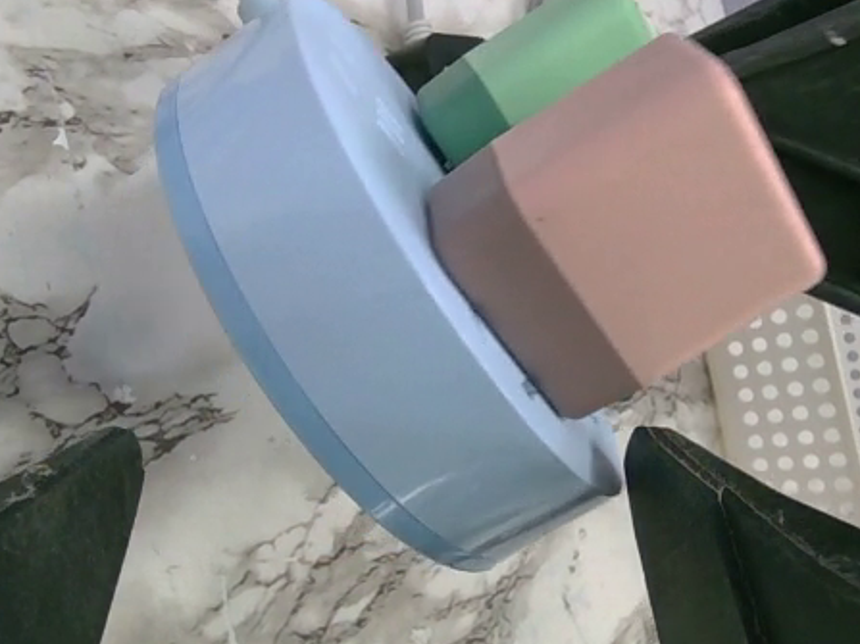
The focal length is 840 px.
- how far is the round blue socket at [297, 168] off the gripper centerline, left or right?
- left 9 mm
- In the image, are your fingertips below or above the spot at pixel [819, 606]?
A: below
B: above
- B
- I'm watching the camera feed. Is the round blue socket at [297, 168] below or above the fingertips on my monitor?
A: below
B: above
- B
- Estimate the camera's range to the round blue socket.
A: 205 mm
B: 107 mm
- B
